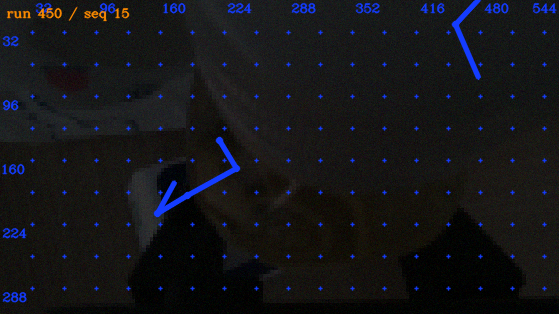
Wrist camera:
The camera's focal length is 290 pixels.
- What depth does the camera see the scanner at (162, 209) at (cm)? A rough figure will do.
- 16 cm
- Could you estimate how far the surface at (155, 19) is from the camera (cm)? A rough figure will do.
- 26 cm
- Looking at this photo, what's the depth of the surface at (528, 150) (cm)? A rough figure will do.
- 30 cm
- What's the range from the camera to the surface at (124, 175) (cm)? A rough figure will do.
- 21 cm
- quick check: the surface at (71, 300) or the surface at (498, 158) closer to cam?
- the surface at (71, 300)
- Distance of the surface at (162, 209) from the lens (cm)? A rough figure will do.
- 16 cm
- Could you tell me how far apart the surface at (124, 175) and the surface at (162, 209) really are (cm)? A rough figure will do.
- 7 cm
